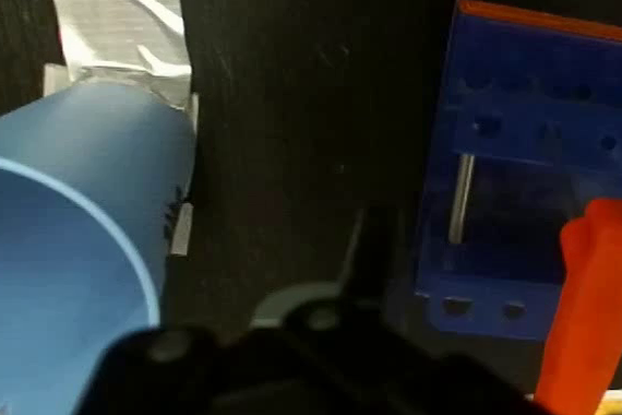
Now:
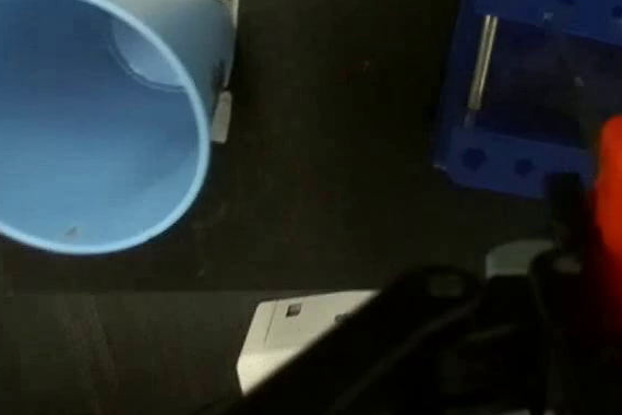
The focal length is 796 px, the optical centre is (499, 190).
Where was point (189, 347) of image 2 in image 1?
hidden
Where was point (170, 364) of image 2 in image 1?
hidden
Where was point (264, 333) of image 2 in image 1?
hidden
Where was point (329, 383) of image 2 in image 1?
on the gripper
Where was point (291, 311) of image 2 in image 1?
hidden
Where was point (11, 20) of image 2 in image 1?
out of view
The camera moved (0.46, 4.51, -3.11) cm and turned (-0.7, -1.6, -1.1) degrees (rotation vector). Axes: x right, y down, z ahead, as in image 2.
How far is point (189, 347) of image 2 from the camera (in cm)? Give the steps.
In image 1: hidden, so can't triangulate
Depth by eye ~ 156.8 cm
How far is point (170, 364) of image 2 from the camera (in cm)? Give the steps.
In image 1: hidden, so can't triangulate
Depth by eye ~ 157.9 cm
